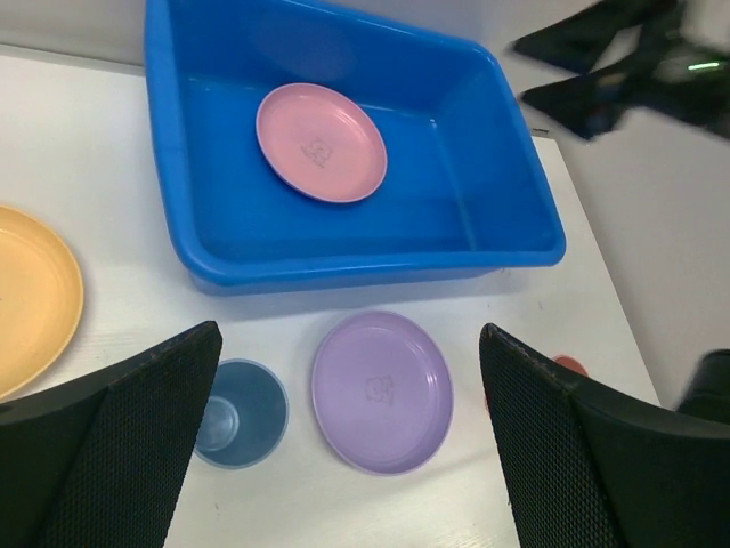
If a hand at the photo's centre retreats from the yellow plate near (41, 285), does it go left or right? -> Right
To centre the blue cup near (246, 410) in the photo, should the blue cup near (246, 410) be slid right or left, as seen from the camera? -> Right
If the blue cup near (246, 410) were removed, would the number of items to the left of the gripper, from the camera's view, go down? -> Yes
